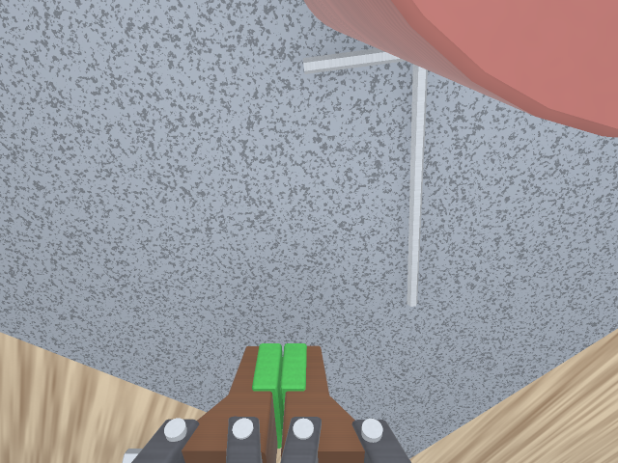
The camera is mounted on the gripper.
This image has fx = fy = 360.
Would you say the point at (336, 244) or the hex key located at (416, 140) is farther from the camera?
=> the point at (336, 244)
Is the point at (205, 205) nearer the camera than the point at (582, 436), or is it the reverse?
=> the point at (205, 205)
From this vantage point, how far off is the point at (31, 348)?
=> 13.8 centimeters
Estimate depth: the point at (371, 369).
=> 14.7 centimeters
